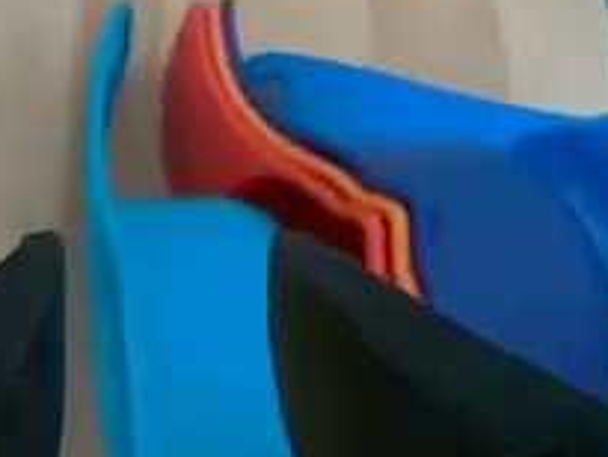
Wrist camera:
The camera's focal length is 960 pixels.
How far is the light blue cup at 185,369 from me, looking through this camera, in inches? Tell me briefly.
Close to 6.9 inches.
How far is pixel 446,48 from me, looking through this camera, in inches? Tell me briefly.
Close to 12.7 inches.
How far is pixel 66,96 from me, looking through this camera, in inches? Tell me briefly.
Close to 10.2 inches.
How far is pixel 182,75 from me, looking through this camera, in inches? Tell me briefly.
Close to 9.6 inches.
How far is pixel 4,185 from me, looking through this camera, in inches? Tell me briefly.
Close to 9.5 inches.
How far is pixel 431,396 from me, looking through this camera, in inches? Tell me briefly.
Close to 2.9 inches.
